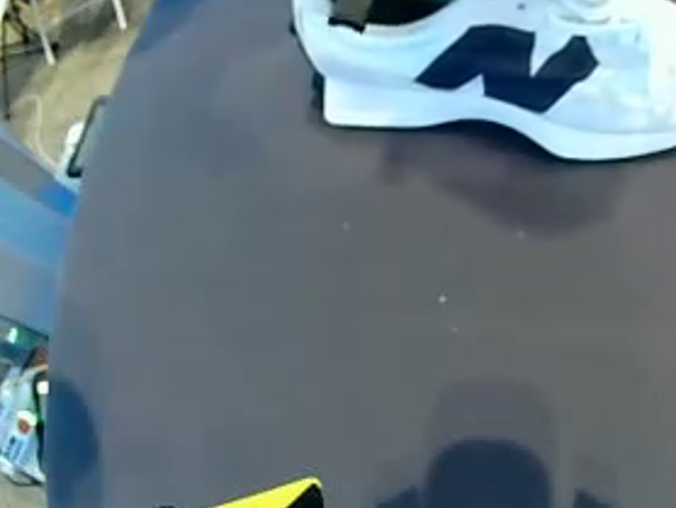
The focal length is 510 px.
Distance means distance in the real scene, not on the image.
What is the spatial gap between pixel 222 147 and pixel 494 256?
0.698 ft

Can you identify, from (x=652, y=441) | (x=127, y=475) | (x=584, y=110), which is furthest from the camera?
(x=127, y=475)

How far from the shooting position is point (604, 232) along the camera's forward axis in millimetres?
268

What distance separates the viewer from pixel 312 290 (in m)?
0.309

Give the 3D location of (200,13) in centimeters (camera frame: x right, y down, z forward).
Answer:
(-14.5, -22.3, 43.9)

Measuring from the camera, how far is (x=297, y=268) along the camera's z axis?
31.7 centimetres

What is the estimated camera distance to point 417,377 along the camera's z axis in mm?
274

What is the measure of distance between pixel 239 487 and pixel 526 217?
0.778ft

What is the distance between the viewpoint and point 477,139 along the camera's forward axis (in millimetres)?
311

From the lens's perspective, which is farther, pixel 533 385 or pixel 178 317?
pixel 178 317

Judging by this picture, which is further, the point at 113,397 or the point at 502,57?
the point at 113,397

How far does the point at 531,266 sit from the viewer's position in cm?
27.4

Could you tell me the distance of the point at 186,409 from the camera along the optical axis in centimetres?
31.2

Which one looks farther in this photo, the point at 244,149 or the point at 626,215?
the point at 244,149

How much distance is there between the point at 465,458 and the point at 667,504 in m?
0.117

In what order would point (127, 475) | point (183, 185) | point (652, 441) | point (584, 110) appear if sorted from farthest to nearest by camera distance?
1. point (183, 185)
2. point (127, 475)
3. point (584, 110)
4. point (652, 441)

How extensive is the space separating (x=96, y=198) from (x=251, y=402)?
22.6cm

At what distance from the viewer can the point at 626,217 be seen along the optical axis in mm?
266

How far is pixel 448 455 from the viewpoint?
255mm

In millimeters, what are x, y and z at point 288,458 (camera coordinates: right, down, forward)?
(-34, 115, 282)

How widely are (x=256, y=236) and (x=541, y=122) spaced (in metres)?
0.191

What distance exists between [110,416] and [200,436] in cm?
8.2

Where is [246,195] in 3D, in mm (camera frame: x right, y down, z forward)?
(-64, -40, 347)
